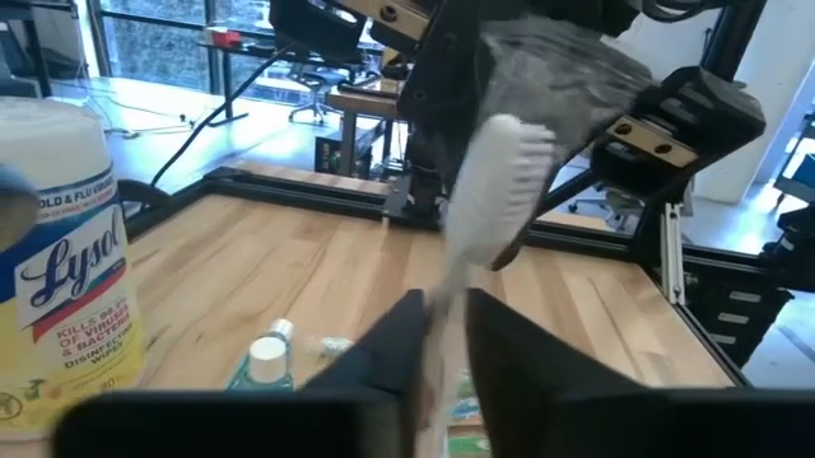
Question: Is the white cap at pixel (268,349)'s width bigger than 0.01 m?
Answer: yep

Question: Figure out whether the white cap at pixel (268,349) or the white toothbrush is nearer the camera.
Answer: the white toothbrush

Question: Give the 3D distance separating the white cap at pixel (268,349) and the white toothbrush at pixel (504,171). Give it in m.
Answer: roughly 0.217 m

